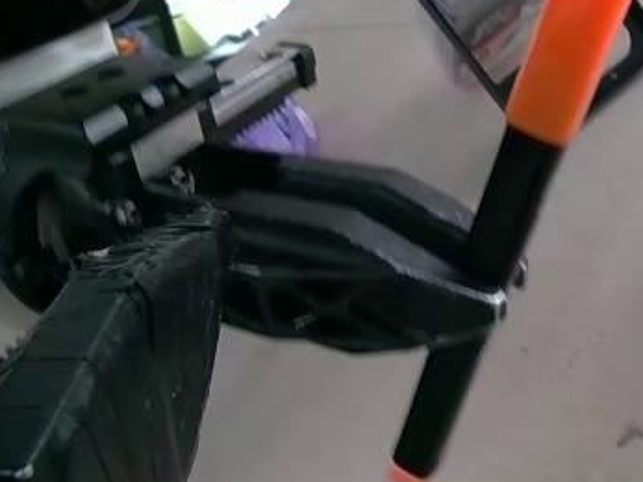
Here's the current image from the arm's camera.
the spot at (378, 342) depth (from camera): 5 in
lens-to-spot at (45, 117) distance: 6 in
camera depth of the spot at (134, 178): 6 in
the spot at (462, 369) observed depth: 5 in
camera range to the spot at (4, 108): 6 in
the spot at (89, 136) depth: 6 in
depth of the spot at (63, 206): 6 in
